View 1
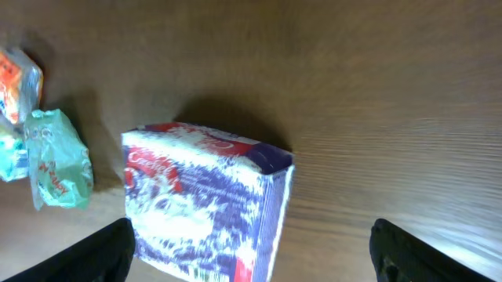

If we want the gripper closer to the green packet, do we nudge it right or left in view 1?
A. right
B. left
B
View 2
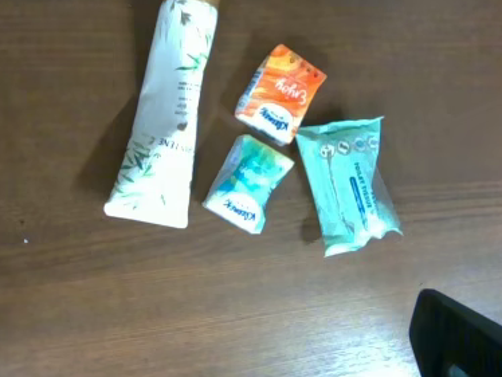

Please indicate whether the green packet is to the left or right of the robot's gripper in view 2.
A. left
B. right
B
